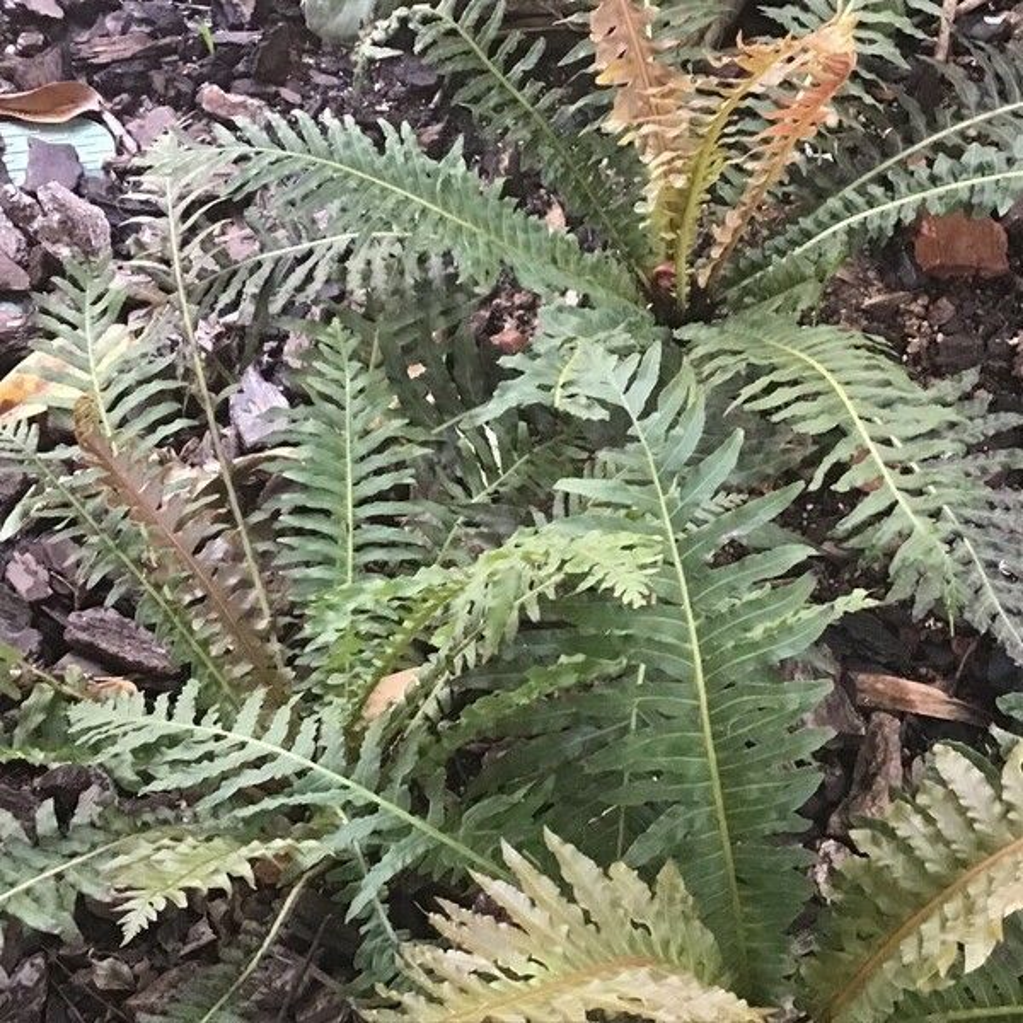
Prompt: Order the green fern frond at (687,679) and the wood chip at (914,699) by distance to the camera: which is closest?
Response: Should be the green fern frond.

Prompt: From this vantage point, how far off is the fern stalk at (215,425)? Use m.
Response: Looks like 1.037 metres.

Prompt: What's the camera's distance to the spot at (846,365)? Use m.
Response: Its depth is about 0.946 metres.

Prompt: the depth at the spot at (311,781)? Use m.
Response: Close to 0.882 metres.

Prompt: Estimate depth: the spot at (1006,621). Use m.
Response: It's roughly 0.928 metres from the lens.

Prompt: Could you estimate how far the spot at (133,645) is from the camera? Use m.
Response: Maybe 1.018 metres.

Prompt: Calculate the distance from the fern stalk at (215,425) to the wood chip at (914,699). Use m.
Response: approx 0.410 metres

